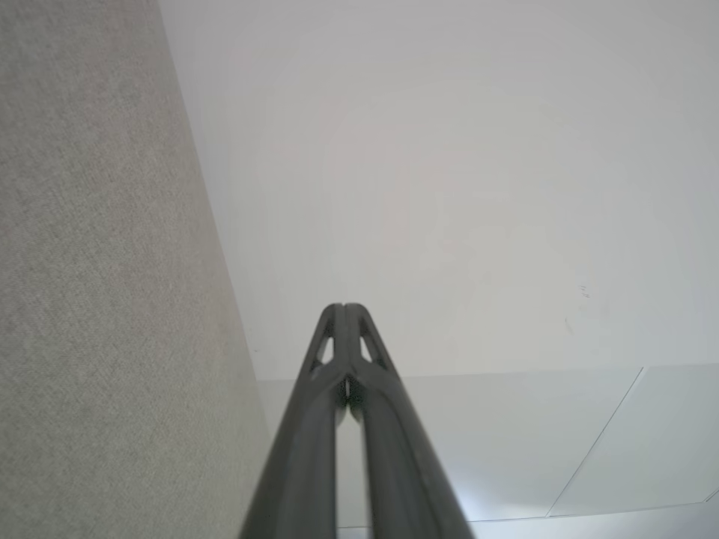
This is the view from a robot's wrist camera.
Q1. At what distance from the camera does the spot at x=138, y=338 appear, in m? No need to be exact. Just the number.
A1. 0.24

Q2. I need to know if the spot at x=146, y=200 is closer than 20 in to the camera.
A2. yes

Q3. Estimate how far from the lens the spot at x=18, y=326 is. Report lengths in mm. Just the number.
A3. 154

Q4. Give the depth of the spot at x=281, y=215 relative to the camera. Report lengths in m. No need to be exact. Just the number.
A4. 0.61

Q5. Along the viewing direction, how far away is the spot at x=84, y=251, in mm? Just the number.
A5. 195

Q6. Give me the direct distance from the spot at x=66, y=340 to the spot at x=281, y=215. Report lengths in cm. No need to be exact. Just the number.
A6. 45

